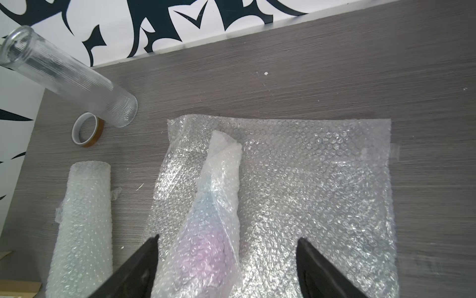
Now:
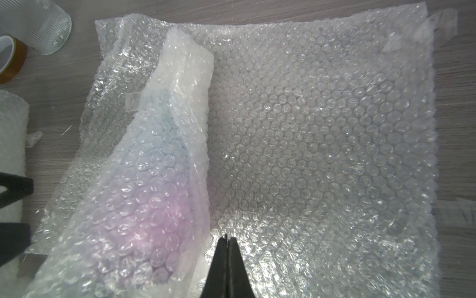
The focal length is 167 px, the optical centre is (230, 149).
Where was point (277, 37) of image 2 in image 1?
[291, 130]
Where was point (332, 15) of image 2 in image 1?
[328, 117]
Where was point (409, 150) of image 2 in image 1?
[381, 219]
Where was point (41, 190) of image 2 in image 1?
[124, 231]
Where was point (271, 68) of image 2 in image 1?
[287, 153]
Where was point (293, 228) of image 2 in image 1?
hidden
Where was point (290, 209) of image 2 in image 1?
hidden
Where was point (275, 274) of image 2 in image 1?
out of view
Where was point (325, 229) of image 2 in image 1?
hidden
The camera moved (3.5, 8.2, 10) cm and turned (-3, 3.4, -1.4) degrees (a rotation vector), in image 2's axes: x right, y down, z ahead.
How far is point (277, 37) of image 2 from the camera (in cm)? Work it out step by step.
Match in image 1: (291, 130)
Lens distortion: small, but non-square pixels can throw off triangulation
Depth: about 20.2 cm
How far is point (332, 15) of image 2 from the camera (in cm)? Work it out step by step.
Match in image 1: (328, 117)
Lens distortion: small, but non-square pixels can throw off triangulation
Depth: about 19.2 cm
